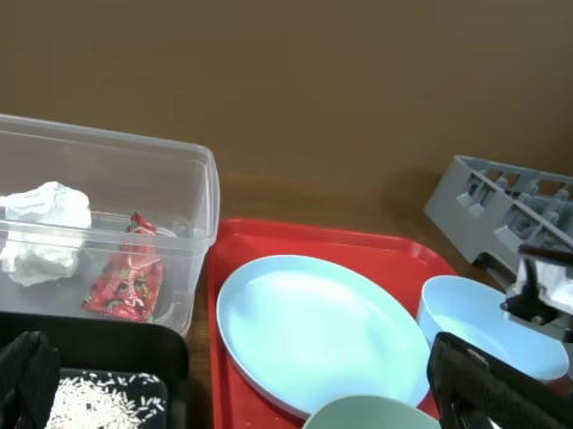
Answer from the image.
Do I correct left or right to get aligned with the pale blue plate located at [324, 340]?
right

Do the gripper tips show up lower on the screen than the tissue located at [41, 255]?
yep

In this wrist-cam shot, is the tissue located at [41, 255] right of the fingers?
nope

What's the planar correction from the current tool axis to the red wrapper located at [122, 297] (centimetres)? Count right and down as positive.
[-10.1, 12.9]

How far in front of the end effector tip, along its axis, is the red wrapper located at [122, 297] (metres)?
0.186

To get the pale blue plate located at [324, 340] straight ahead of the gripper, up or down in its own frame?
down

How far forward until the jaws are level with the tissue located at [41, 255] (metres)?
0.201

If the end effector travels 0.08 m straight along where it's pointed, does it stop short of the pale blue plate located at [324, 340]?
yep

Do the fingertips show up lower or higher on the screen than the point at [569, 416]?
higher

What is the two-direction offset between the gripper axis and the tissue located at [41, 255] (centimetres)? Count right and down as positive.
[-16.8, 9.8]

